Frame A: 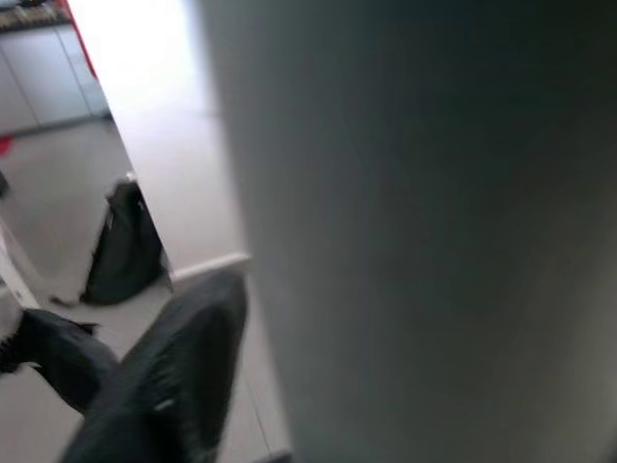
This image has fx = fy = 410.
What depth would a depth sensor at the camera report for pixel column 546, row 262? 81 mm
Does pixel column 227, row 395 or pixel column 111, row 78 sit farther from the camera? pixel column 111, row 78
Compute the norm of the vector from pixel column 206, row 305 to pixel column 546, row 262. 68 mm
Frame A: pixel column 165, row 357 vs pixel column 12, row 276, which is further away pixel column 12, row 276
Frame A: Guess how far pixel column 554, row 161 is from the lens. 70 mm
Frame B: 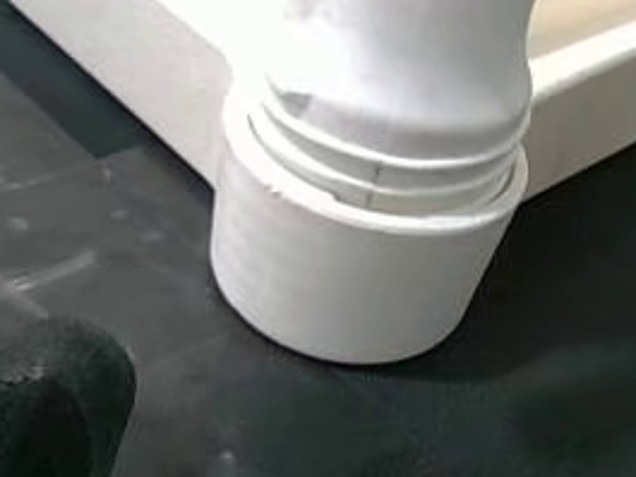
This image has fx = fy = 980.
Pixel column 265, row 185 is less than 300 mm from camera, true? yes
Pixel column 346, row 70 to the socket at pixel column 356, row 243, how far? 30 mm
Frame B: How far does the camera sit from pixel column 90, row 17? 220 mm
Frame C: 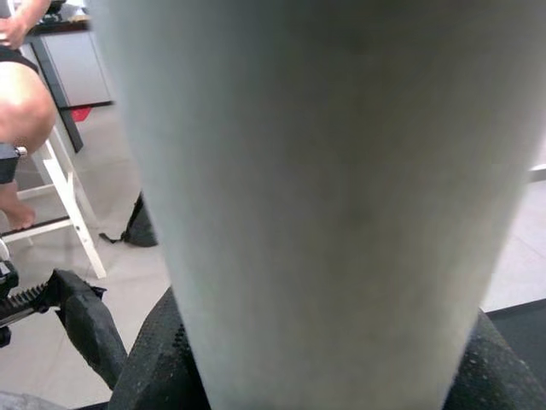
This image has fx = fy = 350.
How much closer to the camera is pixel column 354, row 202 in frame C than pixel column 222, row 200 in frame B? 135 mm
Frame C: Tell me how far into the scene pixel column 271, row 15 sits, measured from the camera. 39 mm
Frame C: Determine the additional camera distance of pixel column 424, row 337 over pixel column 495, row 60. 21 mm
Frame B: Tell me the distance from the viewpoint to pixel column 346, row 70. 151 mm
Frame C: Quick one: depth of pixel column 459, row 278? 56 mm
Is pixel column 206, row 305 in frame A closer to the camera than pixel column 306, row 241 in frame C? no
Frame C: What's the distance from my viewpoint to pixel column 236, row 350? 62 mm
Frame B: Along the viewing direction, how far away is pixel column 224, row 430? 167 mm
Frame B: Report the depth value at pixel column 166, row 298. 187 mm
